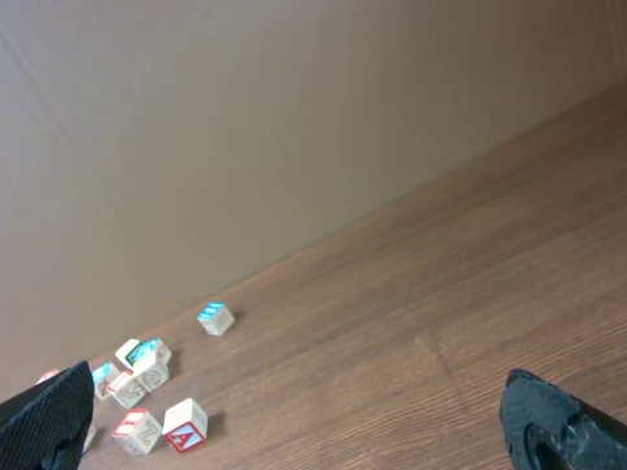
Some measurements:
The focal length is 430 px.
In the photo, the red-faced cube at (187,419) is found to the left of the gripper.
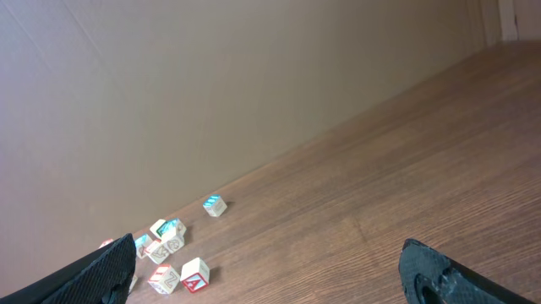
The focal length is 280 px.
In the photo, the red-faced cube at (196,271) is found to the left of the gripper.
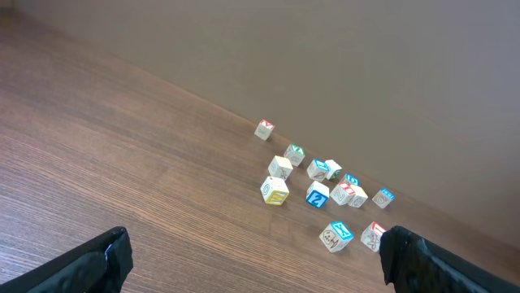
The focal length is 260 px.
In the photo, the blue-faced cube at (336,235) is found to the right of the gripper.
